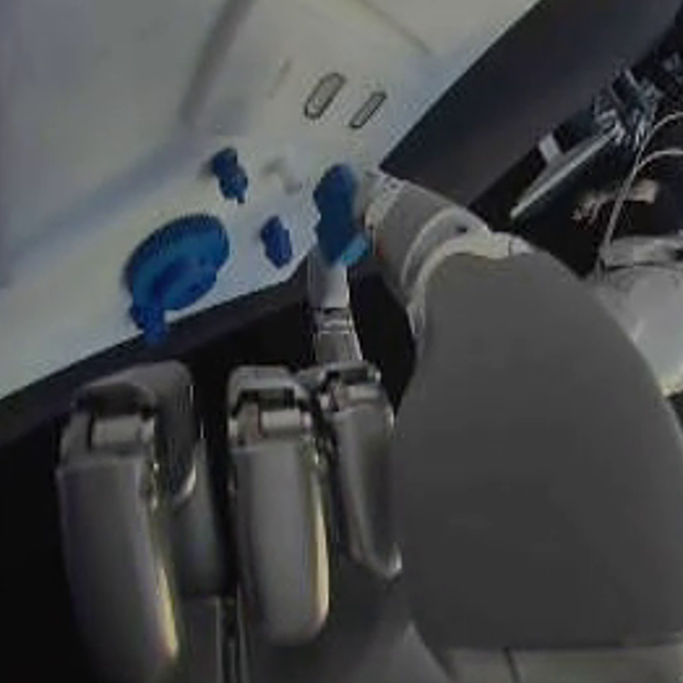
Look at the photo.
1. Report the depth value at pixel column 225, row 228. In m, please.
0.210
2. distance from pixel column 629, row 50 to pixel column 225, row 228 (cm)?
51.8
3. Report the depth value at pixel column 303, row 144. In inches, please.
7.3
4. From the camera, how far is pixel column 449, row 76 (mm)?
198
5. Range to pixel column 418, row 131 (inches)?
9.8
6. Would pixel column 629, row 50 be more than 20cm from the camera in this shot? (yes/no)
yes
